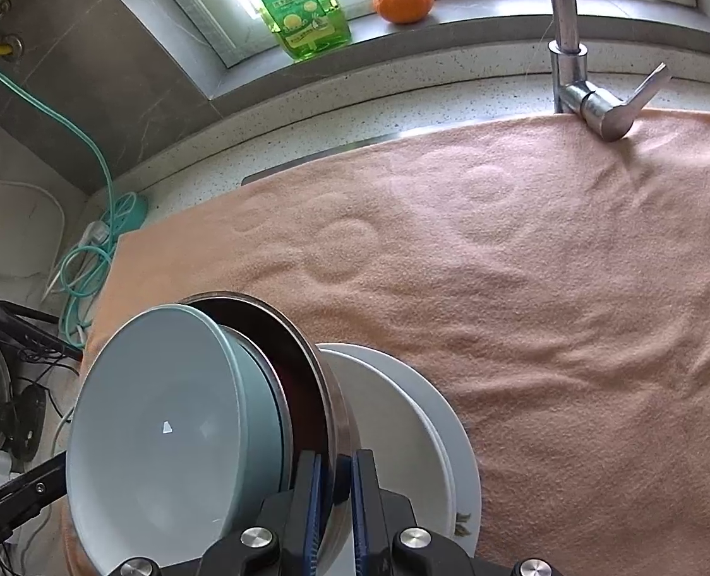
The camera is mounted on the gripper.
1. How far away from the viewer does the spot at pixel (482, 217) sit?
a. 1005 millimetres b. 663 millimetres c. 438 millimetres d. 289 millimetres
d
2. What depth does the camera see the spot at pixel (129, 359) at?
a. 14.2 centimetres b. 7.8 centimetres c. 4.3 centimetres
a
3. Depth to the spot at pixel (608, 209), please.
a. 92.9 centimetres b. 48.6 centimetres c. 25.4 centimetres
c
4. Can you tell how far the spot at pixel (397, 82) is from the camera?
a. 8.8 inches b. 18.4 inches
b
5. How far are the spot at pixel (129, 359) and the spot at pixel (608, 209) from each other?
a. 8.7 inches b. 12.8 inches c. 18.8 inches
b
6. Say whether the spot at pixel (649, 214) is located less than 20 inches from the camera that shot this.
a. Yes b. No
a
